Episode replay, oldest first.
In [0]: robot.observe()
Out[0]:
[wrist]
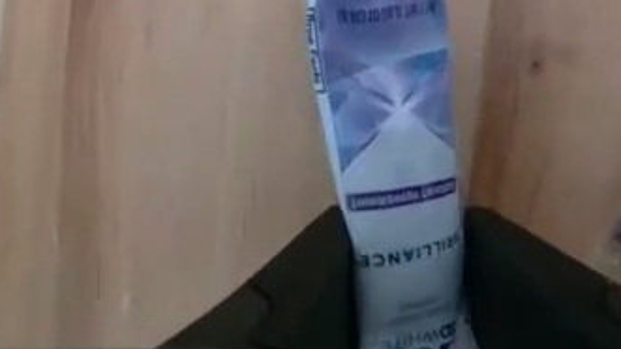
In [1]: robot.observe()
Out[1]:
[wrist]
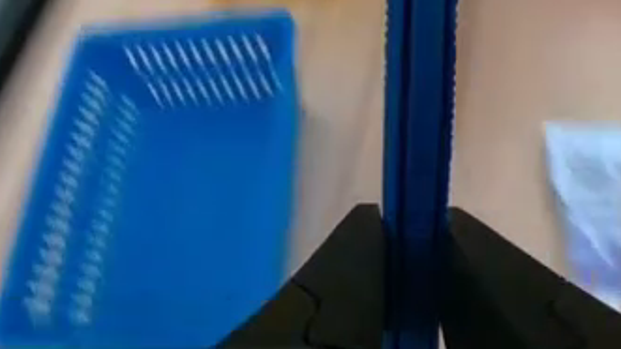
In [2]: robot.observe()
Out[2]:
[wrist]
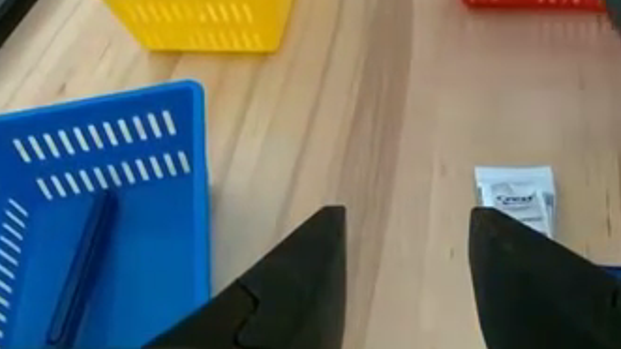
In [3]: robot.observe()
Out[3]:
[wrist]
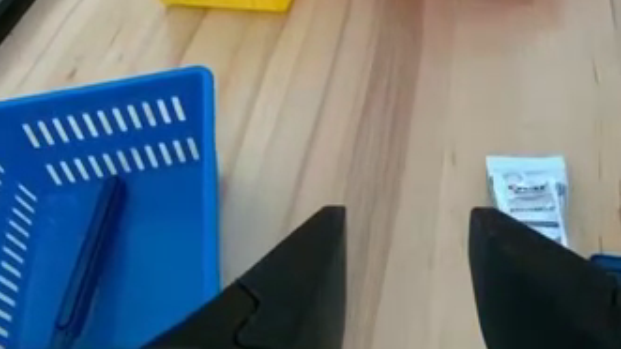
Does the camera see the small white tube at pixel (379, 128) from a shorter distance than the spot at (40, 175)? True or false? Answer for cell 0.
True.
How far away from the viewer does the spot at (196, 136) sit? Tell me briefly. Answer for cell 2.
Roughly 10.3 inches.
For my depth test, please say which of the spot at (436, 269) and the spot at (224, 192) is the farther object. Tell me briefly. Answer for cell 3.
The spot at (224, 192).
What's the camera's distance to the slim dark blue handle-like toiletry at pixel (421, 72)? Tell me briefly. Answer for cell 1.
3.2 inches or so.
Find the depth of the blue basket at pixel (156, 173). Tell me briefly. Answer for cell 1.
12.6 inches.
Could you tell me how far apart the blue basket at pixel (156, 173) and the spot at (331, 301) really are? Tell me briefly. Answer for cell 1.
Around 10.3 inches, point to point.
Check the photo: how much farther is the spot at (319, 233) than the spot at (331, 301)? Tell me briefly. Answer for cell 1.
My estimate is 8.6 inches.
